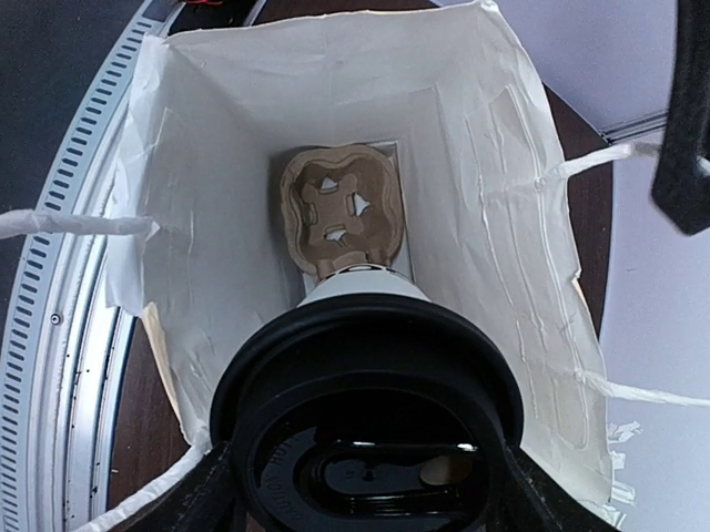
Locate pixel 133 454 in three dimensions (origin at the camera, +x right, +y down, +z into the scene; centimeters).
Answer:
(-21.7, 18.3, 28.2)

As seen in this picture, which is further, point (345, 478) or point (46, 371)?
point (46, 371)

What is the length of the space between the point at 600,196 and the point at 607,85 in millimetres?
221

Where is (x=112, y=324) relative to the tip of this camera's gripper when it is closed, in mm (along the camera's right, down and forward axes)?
(-225, 0, 193)

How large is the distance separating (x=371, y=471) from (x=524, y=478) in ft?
0.121

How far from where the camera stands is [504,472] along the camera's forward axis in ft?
0.239

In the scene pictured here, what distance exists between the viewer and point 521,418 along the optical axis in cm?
8.6

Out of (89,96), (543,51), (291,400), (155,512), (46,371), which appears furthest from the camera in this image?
(543,51)

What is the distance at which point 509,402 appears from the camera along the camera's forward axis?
0.085m

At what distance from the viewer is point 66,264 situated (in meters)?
0.267

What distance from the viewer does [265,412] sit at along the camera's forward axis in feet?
0.244

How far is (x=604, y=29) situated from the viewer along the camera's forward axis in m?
0.447

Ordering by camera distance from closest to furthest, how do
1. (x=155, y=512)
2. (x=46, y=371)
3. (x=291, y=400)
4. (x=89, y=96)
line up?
(x=155, y=512) < (x=291, y=400) < (x=46, y=371) < (x=89, y=96)

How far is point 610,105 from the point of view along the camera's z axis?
607 millimetres

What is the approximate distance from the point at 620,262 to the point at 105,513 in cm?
87.9

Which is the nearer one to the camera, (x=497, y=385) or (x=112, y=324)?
(x=497, y=385)

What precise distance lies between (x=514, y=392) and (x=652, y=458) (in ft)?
2.110

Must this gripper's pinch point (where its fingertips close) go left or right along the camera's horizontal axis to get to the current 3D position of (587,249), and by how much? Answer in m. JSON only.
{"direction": "right", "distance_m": 0.398}

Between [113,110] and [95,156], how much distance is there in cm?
4.9

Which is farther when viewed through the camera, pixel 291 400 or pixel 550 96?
pixel 550 96

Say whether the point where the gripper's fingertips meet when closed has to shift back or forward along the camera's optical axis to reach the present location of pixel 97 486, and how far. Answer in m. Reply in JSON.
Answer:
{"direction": "forward", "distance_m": 0.168}

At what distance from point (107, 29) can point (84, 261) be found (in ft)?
0.803

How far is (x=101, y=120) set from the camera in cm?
28.2

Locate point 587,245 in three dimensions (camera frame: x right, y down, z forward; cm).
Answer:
(40.0, -3.2, 58.2)

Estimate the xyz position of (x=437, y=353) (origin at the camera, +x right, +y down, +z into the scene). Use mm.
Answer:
(17, 20, 82)

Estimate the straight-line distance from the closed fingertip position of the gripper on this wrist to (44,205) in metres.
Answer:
0.352

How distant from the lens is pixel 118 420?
0.279 metres
